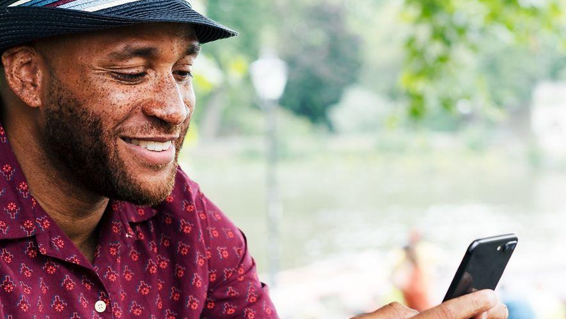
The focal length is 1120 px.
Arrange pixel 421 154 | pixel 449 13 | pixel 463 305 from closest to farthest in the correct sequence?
1. pixel 463 305
2. pixel 449 13
3. pixel 421 154

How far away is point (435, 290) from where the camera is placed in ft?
34.2

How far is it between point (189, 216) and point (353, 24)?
46552 mm

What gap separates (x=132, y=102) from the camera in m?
1.75

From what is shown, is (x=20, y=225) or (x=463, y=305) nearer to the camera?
(x=463, y=305)

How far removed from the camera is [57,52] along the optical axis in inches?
68.7

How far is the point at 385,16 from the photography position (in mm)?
41886

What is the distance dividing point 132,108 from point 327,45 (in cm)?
4587

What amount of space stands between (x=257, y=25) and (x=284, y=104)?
3.51m

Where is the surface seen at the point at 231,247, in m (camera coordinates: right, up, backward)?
(-0.09, -0.16, -2.01)

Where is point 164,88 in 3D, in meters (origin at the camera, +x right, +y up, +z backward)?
(-0.18, 0.11, -1.77)

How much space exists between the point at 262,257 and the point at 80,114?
90.9 feet

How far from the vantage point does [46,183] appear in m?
1.84

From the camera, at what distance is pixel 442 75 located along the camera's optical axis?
26.1 ft

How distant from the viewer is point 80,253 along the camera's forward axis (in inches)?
70.7

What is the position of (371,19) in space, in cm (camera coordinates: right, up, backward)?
(383, 602, -4819)

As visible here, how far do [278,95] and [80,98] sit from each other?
10.8 meters

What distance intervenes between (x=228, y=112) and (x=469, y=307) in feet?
142

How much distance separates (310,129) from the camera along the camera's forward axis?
4691 cm

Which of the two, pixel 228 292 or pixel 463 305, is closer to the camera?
pixel 463 305

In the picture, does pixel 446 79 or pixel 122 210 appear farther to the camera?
pixel 446 79

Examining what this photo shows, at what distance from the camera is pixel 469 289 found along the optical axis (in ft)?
4.92

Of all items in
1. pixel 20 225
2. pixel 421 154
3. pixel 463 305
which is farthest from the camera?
pixel 421 154
